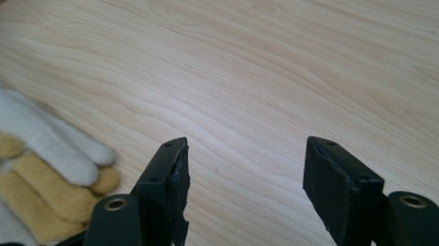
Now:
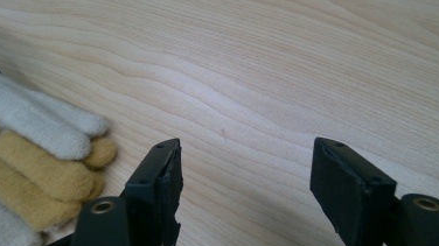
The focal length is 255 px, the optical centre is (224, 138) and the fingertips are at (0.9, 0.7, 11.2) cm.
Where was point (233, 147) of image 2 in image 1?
[224, 183]
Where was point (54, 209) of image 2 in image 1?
[60, 227]
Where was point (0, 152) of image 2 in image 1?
[21, 170]
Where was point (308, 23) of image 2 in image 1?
[289, 86]
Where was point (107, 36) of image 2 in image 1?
[120, 75]
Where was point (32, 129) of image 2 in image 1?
[51, 155]
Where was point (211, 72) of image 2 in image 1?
[209, 118]
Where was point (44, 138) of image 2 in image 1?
[61, 163]
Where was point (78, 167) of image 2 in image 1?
[86, 193]
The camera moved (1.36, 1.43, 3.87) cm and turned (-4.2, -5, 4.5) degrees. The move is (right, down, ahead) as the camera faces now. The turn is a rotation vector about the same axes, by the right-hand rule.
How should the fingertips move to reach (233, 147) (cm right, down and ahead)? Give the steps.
Match in image 1: (224, 183)
Lens distortion: small
Corrected for the turn = (224, 183) rotated by (4.2, 5, -4.5) degrees = (249, 163)
Disparity in x = 249 - 233 = 16 px
Pixels from centre = 249 - 224 = 25 px
Depth = (focal length × move right - pixels from centre × move ahead) / disparity = (255 × 1.36 - 25 × 3.87) / 16 = (346.8 - 96.75) / 16 = 250.05 / 16 = 15.6 cm
Right of the camera = (x - centre x) × depth / focal length = (233 - 224) × 15.6 / 255 = 0.6 cm
Down from the camera = (y - centre y) × depth / focal length = (147 - 138) × 15.6 / 255 = 0.6 cm
Offset = (right, down, depth) - fingertips = (0.6, 0.6, 15.6) - (0.9, 0.7, 11.2) = (-0.3, -0.1, 4.4) cm
If I closed now, would that point be between the fingertips? no
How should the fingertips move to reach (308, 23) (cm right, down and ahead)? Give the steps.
Match in image 1: (289, 86)
Lens distortion: small
Corrected for the turn = (289, 86) rotated by (4.2, 5, -4.5) degrees = (309, 58)
Disparity in y = 58 - 23 = 35 px
Pixels from centre = 58 - 138 = -80 px
Depth = (focal length × move down - pixels from centre × move ahead) / disparity = (255 × 1.43 - (-80) × 3.87) / 35 = (364.65 - (-309.6)) / 35 = 674.25 / 35 = 19.3 cm
Right of the camera = (x - centre x) × depth / focal length = (308 - 224) × 19.3 / 255 = 6.4 cm
Down from the camera = (y - centre y) × depth / focal length = (23 - 138) × 19.3 / 255 = -8.7 cm
Offset = (right, down, depth) - fingertips = (6.4, -8.7, 19.3) - (0.9, 0.7, 11.2) = (5.5, -9.4, 8.1) cm
If I closed now, would that point be between the fingertips? no
